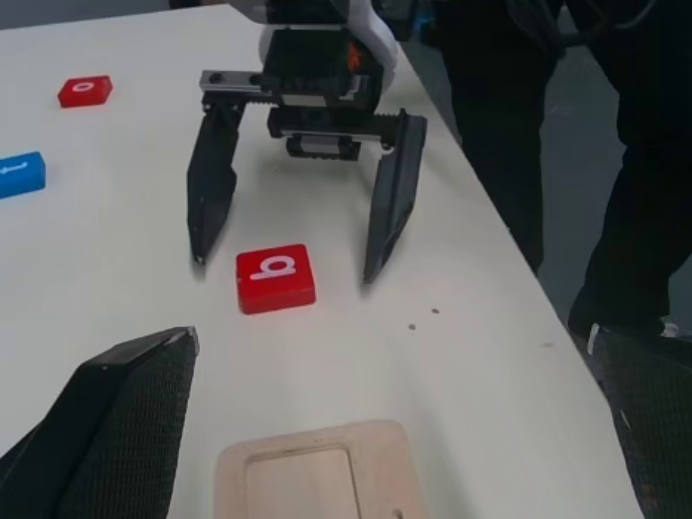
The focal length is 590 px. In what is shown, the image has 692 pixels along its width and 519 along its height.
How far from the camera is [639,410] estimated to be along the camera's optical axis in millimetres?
85

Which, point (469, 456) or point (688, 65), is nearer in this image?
point (469, 456)

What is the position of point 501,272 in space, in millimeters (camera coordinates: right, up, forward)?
(67, -6, 249)

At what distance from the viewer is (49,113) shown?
41.4cm

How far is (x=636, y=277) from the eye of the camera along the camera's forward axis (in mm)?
881

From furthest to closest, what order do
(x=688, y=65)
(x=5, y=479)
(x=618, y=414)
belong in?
(x=688, y=65) → (x=618, y=414) → (x=5, y=479)

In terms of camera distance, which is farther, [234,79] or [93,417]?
[234,79]

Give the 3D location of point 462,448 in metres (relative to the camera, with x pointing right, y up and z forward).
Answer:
(0.037, -0.061, 0.184)

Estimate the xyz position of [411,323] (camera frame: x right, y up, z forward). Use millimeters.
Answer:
(26, -26, 229)

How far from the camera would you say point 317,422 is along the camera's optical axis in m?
0.20

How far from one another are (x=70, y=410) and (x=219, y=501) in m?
0.12

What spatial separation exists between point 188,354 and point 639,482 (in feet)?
0.25

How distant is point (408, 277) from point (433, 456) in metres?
0.09

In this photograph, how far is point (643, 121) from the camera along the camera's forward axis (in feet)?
2.56

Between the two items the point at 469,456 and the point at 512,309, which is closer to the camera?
the point at 469,456

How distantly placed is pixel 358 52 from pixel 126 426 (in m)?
0.21

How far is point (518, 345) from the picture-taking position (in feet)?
0.71

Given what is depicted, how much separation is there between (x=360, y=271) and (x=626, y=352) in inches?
6.67

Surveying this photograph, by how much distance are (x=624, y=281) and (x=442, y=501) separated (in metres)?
0.82

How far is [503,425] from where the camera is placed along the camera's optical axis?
0.19m

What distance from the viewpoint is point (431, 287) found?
24.4 cm

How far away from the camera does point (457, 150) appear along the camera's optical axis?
33.1cm

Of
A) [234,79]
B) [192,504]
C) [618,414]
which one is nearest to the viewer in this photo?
[618,414]
